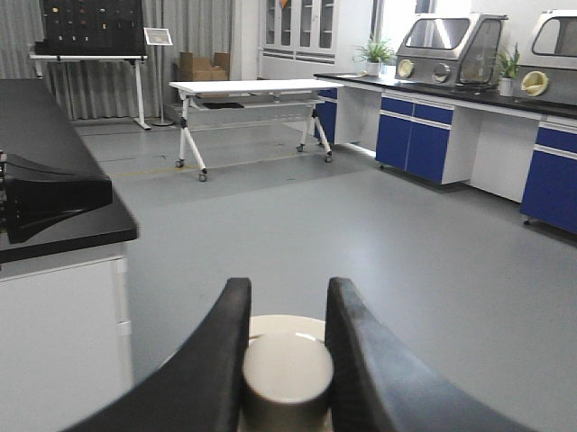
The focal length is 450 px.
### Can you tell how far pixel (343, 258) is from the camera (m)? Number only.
2.43

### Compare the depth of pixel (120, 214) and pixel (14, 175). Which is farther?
pixel (120, 214)

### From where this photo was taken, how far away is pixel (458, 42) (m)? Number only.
3.40

